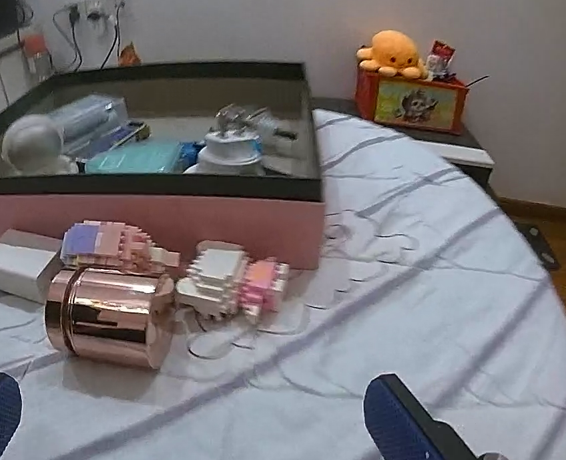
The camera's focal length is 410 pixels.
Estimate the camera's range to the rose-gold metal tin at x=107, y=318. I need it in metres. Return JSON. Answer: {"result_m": 0.161}
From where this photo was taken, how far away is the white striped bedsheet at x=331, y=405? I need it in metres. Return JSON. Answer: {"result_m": 0.171}
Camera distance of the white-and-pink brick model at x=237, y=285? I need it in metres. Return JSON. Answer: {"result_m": 0.204}
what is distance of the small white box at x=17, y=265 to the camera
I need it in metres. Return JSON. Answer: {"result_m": 0.200}
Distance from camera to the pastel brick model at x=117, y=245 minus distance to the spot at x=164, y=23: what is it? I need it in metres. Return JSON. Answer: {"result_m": -1.013}
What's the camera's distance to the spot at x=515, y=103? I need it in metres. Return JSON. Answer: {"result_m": 1.335}
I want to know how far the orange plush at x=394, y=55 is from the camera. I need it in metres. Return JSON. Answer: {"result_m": 1.075}
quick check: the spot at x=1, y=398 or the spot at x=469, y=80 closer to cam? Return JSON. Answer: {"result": "spot at x=1, y=398"}
